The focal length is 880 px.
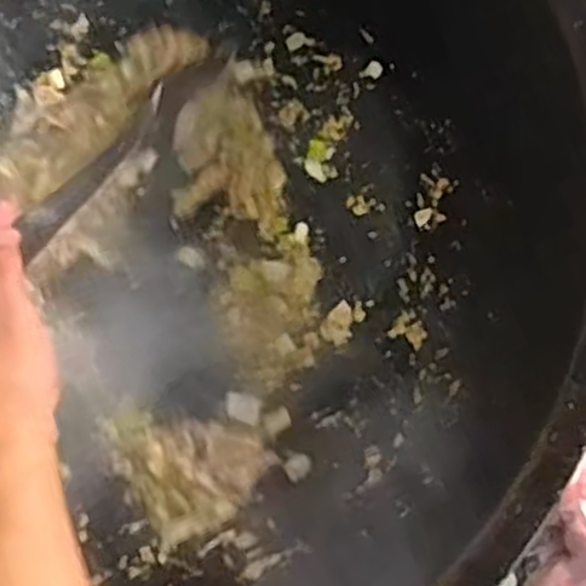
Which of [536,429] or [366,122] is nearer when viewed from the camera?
[536,429]

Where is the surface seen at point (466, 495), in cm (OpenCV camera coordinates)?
(11.7, 13.3, 60.0)

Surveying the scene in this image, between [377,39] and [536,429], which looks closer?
[536,429]

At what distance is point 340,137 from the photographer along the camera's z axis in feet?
2.92

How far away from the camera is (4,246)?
49.3 centimetres

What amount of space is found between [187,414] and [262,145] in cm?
28.0

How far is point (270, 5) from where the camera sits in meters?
0.90

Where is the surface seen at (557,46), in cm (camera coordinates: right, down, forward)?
(21.5, -20.0, 67.6)

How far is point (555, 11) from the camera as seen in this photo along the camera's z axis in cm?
67.5

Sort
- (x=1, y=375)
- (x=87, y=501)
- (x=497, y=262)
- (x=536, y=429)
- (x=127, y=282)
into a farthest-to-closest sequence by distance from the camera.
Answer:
(x=127, y=282) → (x=87, y=501) → (x=497, y=262) → (x=536, y=429) → (x=1, y=375)

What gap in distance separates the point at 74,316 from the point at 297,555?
34.4 centimetres

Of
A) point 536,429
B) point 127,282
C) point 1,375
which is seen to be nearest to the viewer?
point 1,375

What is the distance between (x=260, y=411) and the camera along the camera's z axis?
84.1 centimetres

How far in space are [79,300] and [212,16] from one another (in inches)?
12.69

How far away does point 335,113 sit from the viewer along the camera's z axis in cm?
89.6

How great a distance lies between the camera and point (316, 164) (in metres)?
0.90

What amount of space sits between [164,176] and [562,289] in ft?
1.51

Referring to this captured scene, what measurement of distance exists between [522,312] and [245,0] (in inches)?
17.96

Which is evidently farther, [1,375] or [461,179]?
[461,179]

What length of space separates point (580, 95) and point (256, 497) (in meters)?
0.43

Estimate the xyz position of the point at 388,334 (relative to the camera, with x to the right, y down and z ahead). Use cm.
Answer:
(8.8, 3.6, 80.9)

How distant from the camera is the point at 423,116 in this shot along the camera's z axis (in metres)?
0.83

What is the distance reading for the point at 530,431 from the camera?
588 millimetres
